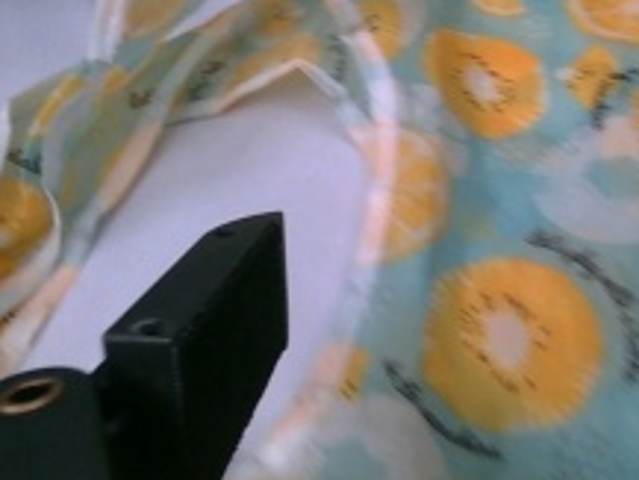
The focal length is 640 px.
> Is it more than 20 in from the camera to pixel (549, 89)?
no
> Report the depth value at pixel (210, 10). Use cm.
Roughly 27.2 cm from the viewpoint.
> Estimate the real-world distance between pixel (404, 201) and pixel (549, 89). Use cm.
About 6.2 cm apart.
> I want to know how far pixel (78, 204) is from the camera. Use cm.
Roughly 21.5 cm.
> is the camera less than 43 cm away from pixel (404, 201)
yes
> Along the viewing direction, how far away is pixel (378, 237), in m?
About 0.187 m from the camera.
